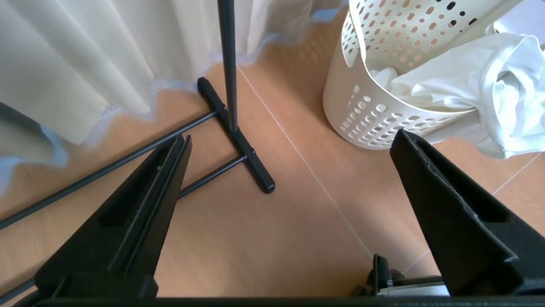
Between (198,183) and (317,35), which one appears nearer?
(198,183)

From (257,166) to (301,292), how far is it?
0.344 metres

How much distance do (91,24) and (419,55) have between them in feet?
2.806

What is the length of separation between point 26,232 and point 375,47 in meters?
1.100

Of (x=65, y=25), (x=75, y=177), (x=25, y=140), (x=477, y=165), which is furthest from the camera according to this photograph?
(x=477, y=165)

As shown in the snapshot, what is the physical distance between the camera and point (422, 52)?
2.736ft

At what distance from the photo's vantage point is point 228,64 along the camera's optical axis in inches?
19.52

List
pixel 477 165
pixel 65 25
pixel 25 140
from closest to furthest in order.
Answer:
1. pixel 65 25
2. pixel 25 140
3. pixel 477 165

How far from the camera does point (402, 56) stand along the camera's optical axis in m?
0.883

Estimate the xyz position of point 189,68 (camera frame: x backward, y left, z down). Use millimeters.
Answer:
(-779, 224, -234)

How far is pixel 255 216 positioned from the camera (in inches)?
30.10

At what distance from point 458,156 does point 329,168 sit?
0.428 metres

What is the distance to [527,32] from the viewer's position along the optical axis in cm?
62.3

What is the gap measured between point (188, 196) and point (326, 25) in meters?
0.769

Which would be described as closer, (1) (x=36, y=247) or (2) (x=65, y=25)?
(2) (x=65, y=25)

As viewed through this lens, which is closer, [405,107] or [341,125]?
[405,107]

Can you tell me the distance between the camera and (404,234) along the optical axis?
788 mm

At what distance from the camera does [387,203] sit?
81.2cm

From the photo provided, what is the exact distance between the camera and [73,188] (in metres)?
0.721

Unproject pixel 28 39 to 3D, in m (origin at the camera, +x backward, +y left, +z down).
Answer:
(-0.499, 0.433, -0.202)

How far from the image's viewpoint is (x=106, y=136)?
2.625 feet

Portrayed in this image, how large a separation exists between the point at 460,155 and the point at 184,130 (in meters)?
0.864

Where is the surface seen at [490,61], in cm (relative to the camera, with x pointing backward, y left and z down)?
(-54.4, -43.3, -17.8)
